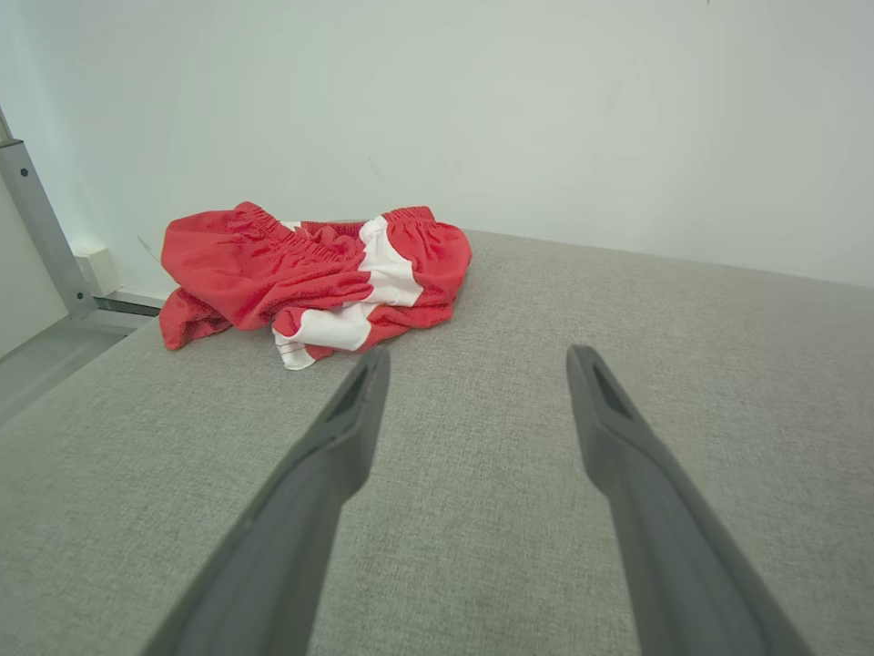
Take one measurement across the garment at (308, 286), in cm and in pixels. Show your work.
Real span ≈ 19.0 cm
Opposite edges: (178, 283), (457, 290)
Apparent span = √((457 − 178)² + (290 − 283)²) = 279 px
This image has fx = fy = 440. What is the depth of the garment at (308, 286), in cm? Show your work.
Depth = focal length × real span / apparent span = 440 × 19.0 / 279 = 30.0 cm
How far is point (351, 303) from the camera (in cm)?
29.0
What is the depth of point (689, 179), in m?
0.567
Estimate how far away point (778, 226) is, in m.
0.574
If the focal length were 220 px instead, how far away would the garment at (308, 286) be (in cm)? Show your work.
Depth = focal length × real span / apparent span = 220 × 19.0 / 279 = 15.0 cm
